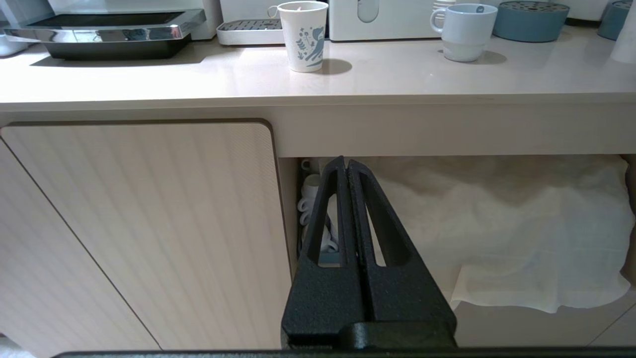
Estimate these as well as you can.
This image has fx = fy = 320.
How far from the camera would you say the spot at pixel x=583, y=246 is in inches? Digits only.

29.1

Find the distance between the spot at pixel x=436, y=150 and the camera. Report lengths in inches. Digits only.

19.8

How much farther off is the spot at pixel x=287, y=274 than the spot at pixel x=254, y=76 in inches? Digits only.

7.0

Please report the distance between the lens and the spot at pixel x=168, y=236. Report lengths in inches. Digits only.

24.2

